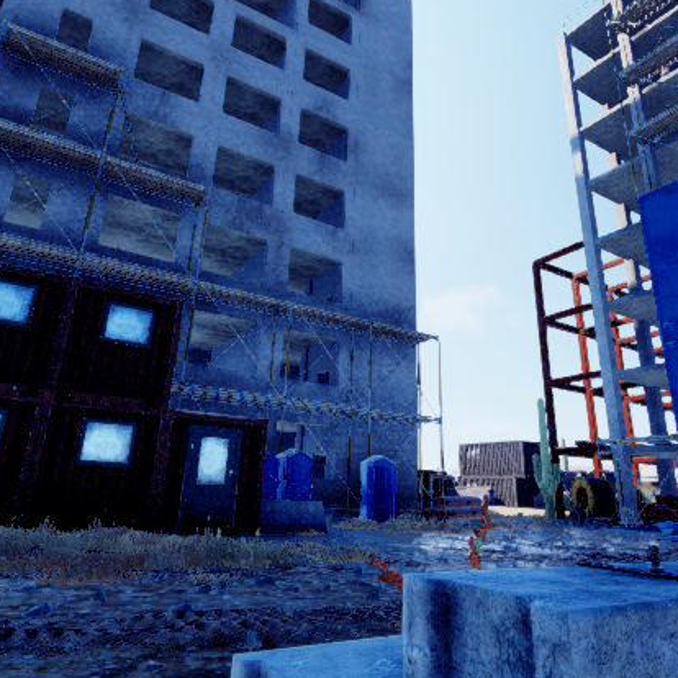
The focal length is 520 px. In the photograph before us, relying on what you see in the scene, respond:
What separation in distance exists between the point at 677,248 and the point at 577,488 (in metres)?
12.3

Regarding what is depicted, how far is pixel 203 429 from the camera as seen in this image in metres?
12.3

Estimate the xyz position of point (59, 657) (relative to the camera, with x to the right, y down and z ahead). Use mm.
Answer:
(-1659, 1875, 3232)

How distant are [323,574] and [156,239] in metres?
21.7

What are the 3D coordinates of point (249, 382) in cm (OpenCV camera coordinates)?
(-371, 172, 2177)

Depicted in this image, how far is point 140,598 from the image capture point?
4.97 meters

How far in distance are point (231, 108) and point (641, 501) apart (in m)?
32.8

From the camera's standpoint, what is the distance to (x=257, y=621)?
3.86 metres

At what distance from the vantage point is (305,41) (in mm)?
27603

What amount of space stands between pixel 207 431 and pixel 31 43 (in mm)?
16918

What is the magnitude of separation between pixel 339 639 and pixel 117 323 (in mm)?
9683

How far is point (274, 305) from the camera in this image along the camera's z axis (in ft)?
72.7

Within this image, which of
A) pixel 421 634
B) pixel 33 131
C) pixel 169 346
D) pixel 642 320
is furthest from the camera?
pixel 642 320

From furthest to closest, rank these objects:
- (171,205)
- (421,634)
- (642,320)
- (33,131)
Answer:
(642,320) → (171,205) → (33,131) → (421,634)

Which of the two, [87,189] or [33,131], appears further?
[87,189]

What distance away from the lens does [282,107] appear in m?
25.8

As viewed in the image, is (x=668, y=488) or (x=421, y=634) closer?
(x=421, y=634)

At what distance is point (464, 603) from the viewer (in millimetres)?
1527

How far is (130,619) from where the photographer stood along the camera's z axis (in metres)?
3.95

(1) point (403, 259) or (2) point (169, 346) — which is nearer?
(2) point (169, 346)

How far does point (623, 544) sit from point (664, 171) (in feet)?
80.8

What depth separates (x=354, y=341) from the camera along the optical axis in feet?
82.0

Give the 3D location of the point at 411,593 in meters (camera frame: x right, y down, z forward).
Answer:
(0.22, 0.76, 1.63)
